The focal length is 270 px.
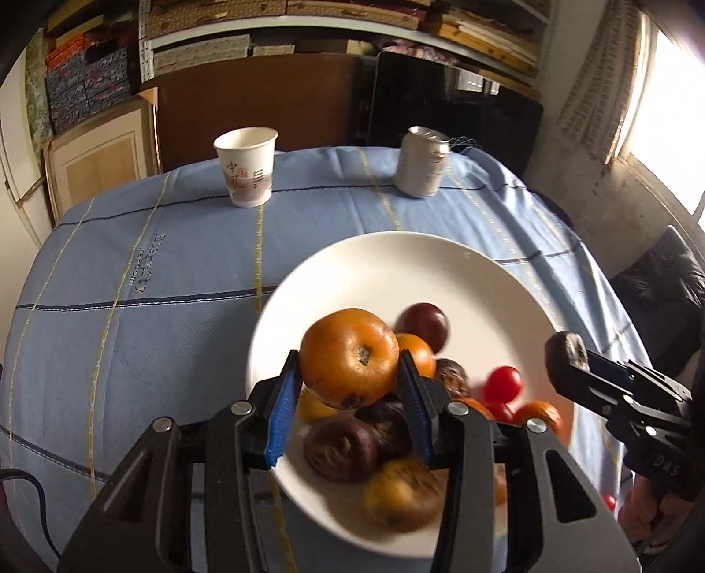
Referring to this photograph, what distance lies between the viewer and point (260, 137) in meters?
0.275

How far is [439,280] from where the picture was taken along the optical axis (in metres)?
0.245

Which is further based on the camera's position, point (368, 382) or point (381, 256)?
point (381, 256)

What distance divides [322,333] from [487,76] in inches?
55.93

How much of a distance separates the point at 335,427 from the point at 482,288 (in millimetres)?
190

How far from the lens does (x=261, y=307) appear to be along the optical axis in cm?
21.9

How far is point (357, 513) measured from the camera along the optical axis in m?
0.112

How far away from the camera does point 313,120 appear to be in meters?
0.938

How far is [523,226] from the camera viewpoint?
34.7 cm

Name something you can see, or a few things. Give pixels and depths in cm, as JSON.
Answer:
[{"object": "paper cup", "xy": [246, 165], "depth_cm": 25.8}, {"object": "yellowish fruit", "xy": [403, 493], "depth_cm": 10.3}, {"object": "silver drink can", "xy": [422, 161], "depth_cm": 31.1}, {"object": "white plate", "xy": [396, 260], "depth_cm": 24.2}, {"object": "orange-brown fruit", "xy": [350, 357], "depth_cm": 10.4}, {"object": "checked blue cloth", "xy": [154, 286], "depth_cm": 21.6}]

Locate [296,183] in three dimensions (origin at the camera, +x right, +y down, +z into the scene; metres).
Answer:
(-0.071, -0.146, 0.345)

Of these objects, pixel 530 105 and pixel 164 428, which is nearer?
pixel 164 428

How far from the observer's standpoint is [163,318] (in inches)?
7.75

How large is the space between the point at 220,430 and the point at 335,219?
26.9 cm

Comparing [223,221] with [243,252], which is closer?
[243,252]

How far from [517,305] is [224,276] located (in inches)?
11.00

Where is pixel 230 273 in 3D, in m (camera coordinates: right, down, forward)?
(-0.111, -0.016, 0.238)

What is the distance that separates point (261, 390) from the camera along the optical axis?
0.300 feet
